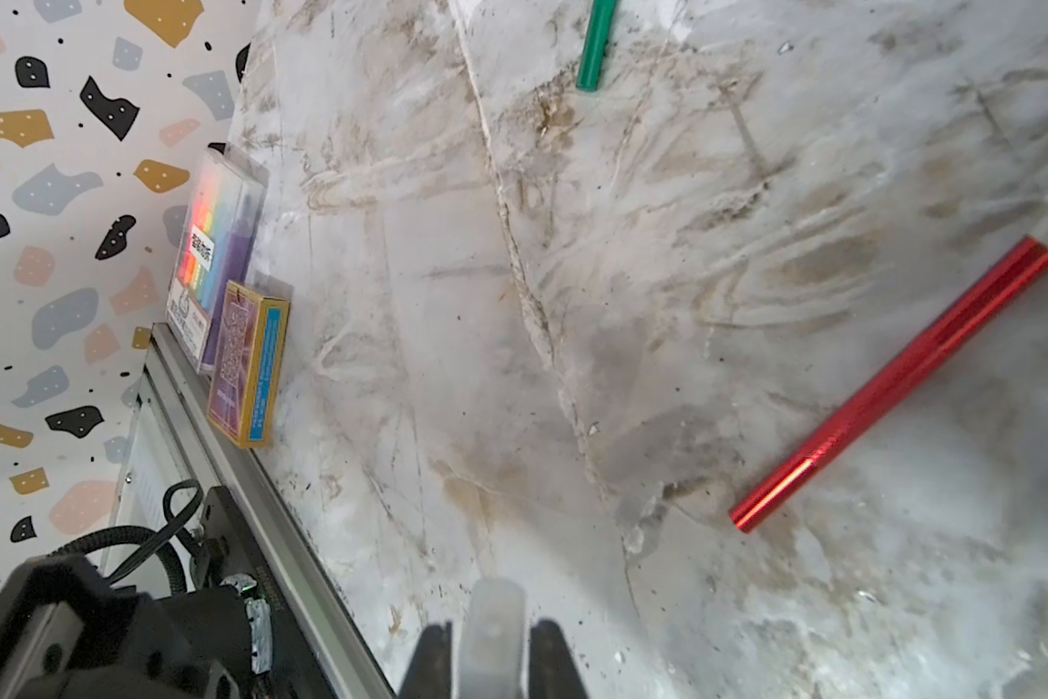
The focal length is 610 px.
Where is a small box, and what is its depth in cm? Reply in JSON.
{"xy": [251, 370], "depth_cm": 37.7}
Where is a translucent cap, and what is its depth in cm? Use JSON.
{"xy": [488, 693], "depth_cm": 7.2}
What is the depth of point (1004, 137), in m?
0.14
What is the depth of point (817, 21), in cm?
17.2
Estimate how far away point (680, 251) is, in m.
0.20
